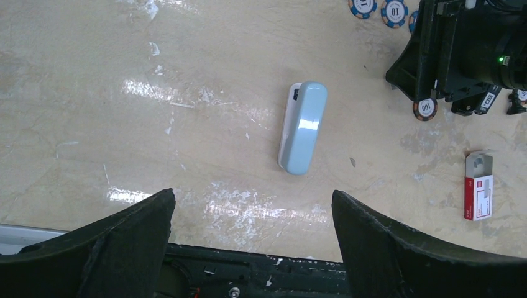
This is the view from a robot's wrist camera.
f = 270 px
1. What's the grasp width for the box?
Roughly 4.2 cm
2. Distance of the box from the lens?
Roughly 39.6 cm
